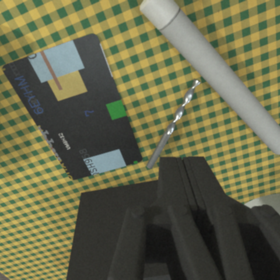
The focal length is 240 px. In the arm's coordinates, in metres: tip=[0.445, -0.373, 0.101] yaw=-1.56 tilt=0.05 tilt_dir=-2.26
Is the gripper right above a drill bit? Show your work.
Drill bit: at (171, 125)
Going straight down, the gripper lands at: (168, 139)
Offset right in the picture ≈ 0.001 m
Offset up in the picture ≈ 0.010 m
Picture right, in the arm's axes = (cos(yaw), sin(yaw)) = (cos(-1.56), sin(-1.56)) = (0.011, -1.000)
Picture up, in the arm's axes = (-sin(yaw), cos(yaw)) = (1.000, 0.011)
Move = offset right · picture right + offset up · picture up = 0.001 · (0.011, -1.000) + 0.010 · (1.000, 0.011) = (0.010, -0.001) m
New position = tip + move = (0.445, -0.373) + (0.010, -0.001) = (0.455, -0.374) m
Length of the move = √(0.010² + (-0.001)²) = 0.010 m
Lined up (within 0.02 m)? 0.010 < 0.02, so yes
